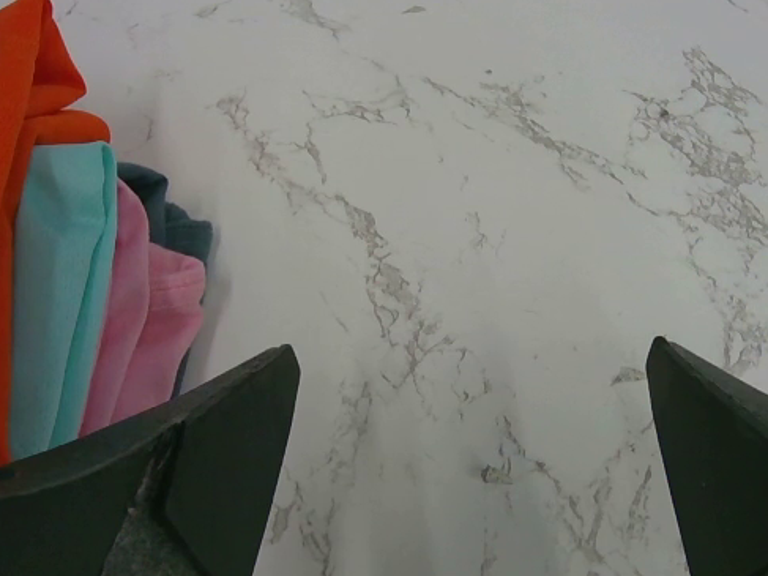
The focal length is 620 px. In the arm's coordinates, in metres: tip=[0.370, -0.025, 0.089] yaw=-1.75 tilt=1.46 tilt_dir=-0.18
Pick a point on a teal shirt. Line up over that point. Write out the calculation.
Teal shirt: pixel (67, 218)
Spot straight below the gripper: (471, 458)
Offset right in the image ≈ -0.115 m
Offset up in the image ≈ 0.044 m
Image right, in the arm's axes = (cos(yaw), sin(yaw)) = (cos(-1.75), sin(-1.75)) = (-0.178, -0.984)
Image up, in the arm's axes = (-sin(yaw), cos(yaw)) = (0.984, -0.178)
Move = offset right × image right + offset up × image up = -0.115 × (-0.178, -0.984) + 0.044 × (0.984, -0.178) = (0.064, 0.105) m
New position = tip + move = (0.370, -0.025) + (0.064, 0.105) = (0.434, 0.080) m
Length of the move = √(0.064² + 0.105²) = 0.123 m
Lined up already (within 0.02 m)? 0.123 ≥ 0.02, so no
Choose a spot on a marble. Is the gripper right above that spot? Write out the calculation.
Marble: pixel (494, 145)
Spot straight below the gripper: (471, 458)
Offset right in the image ≈ 0.010 m
Offset up in the image ≈ 0.143 m
Image right, in the arm's axes = (cos(yaw), sin(yaw)) = (cos(-1.75), sin(-1.75)) = (-0.178, -0.984)
Image up, in the arm's axes = (-sin(yaw), cos(yaw)) = (0.984, -0.178)
Move = offset right × image right + offset up × image up = 0.010 × (-0.178, -0.984) + 0.143 × (0.984, -0.178) = (0.139, -0.035) m
New position = tip + move = (0.370, -0.025) + (0.139, -0.035) = (0.509, -0.060) m
Length of the move = √(0.139² + (-0.035)²) = 0.143 m
Lined up (within 0.02 m)? 0.143 ≥ 0.02, so no
